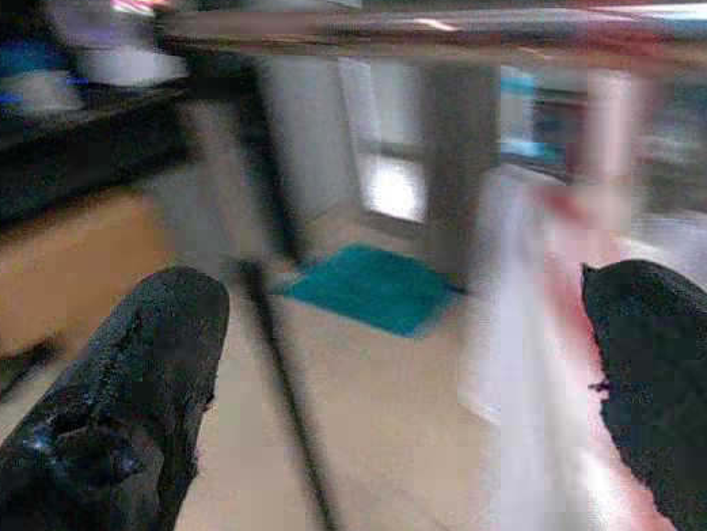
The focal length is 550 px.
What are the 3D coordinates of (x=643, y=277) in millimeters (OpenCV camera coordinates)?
(49, 2, 90)

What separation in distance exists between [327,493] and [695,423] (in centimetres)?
60.3

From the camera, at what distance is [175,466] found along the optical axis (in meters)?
0.073

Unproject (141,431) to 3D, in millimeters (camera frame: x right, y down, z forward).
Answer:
(-25, 20, 67)

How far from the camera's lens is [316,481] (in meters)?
0.603

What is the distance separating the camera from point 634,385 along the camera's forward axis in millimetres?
82

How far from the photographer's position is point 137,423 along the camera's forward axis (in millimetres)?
67

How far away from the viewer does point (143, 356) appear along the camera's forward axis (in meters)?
0.072

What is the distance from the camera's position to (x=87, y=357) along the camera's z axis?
0.235 feet

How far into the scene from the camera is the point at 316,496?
61.1 centimetres

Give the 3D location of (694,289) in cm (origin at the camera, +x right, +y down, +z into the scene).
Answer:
(5.5, 0.4, 8.7)

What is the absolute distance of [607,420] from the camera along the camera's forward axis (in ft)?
0.294

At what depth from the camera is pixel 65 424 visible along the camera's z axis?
2.48 inches
